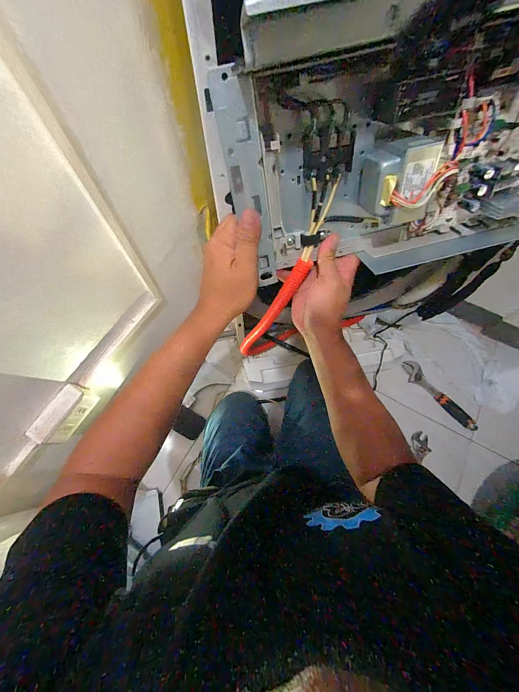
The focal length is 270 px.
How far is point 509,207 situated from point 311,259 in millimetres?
220

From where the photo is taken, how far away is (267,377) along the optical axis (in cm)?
89.8

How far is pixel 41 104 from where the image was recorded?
321mm

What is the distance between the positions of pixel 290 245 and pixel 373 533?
0.397 meters

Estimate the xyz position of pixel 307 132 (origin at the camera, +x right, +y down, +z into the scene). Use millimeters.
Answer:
(45, -198, 247)

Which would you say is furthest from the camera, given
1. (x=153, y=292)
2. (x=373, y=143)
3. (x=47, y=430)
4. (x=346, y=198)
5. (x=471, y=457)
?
(x=471, y=457)

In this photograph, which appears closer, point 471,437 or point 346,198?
point 346,198

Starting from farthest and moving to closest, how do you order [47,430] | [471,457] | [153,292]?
[471,457], [153,292], [47,430]

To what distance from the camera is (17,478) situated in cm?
56.7

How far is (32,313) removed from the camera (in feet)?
1.514

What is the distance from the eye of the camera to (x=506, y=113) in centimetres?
26.3

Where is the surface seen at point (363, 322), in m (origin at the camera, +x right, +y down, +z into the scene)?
(0.367, -0.082, 0.938)

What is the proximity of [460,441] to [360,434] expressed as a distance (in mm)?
751

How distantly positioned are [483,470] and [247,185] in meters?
1.073

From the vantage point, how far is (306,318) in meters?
0.375

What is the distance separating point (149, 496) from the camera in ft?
2.629

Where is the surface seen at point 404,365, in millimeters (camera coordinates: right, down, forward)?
(526, 71, 963)

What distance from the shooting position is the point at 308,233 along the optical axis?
0.327 metres

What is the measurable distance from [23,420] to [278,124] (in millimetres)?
690

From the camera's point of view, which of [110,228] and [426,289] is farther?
[426,289]

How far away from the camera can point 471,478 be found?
862mm

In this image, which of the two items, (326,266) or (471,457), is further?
(471,457)

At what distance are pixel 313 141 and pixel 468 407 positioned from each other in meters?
1.060
